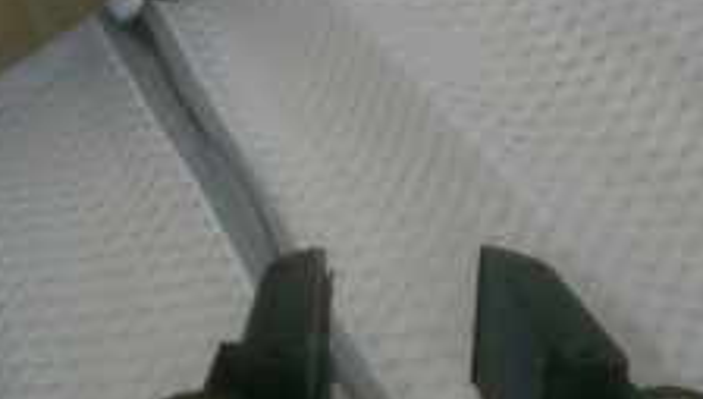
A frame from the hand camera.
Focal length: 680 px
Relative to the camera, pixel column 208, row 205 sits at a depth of 19.7 cm.
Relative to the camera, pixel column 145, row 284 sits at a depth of 18.8 cm.
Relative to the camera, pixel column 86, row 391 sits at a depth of 17.4 cm.
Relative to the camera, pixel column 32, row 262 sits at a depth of 19.4 cm.
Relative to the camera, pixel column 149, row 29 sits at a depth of 23.3 cm.
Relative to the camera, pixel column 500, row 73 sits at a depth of 19.8 cm.
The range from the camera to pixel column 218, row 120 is 21.1 cm.
